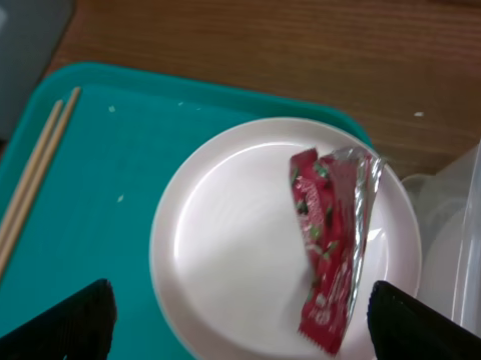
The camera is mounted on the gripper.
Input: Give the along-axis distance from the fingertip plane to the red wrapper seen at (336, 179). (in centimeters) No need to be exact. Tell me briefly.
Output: Roughly 14 cm ahead of the tips.
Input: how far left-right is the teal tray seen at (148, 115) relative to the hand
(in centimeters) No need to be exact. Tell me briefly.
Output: 8 cm left, roughly.
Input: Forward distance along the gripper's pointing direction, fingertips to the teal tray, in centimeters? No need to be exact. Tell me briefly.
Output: Looks like 22 cm.
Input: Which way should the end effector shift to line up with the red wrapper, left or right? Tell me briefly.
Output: Right.
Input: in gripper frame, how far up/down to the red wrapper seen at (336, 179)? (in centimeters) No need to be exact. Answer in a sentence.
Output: It's 3 cm down.
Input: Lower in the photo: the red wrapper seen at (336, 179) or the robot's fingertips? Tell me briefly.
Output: The robot's fingertips are lower in the photo.
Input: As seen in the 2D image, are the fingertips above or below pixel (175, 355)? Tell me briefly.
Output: The fingertips appear above pixel (175, 355) in the 2D image.
